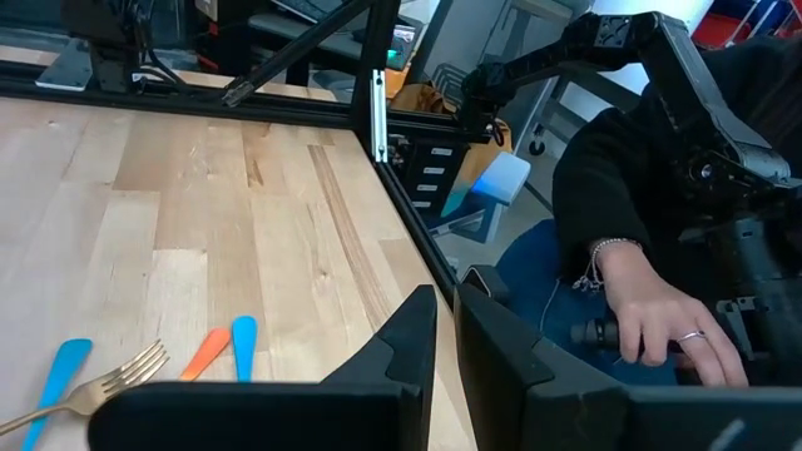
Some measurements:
Operator: Looking at the image, how far left or right of the fingertips is the gold handle located at 23,420? I need it in centimetres.
Robot: left: 24.7 centimeters
Operator: Give the two-axis move, ignoring depth, that centers the gripper on the gold fork. I need it in centimetres.
Robot: left: 22.4 centimeters / down: 14.4 centimeters
Operator: Report fingertip-to-orange handle located at 218,337 range. I need it in centimetres.
Robot: 28.4 centimeters
Operator: Tool tip moves 7 centimeters along its heading. Still short of the gold handle located at 23,420 afterwards?
Robot: yes
Operator: Robot self-check: advance 20 centimeters in gripper direction; still short of the gold fork?
Robot: no
